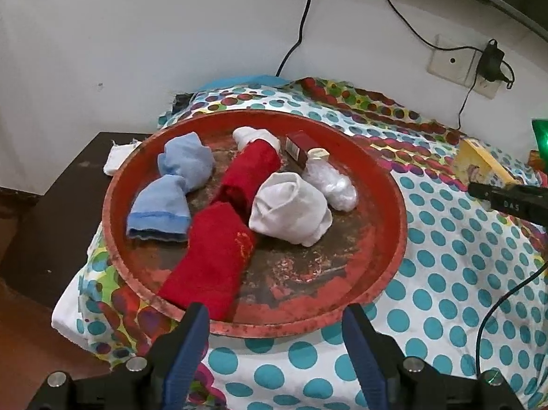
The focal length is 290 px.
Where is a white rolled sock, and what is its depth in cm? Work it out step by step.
Pixel: (292, 210)
Endpoints: (283, 240), (303, 179)
Apparent size = √((303 − 283)² + (240 − 179)²) = 64 px
Physical size ≈ 5.9 cm
Depth = focal length × physical size ÷ apparent size = 290 × 5.9 ÷ 64 = 26.7 cm
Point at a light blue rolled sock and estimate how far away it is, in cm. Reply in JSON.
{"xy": [172, 193], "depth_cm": 26.8}
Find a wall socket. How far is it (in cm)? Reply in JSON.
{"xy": [462, 65], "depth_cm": 39.9}
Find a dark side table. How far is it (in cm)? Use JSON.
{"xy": [59, 207], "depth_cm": 48.1}
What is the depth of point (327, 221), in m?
0.291
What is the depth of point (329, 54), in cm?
46.2
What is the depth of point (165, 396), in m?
0.064
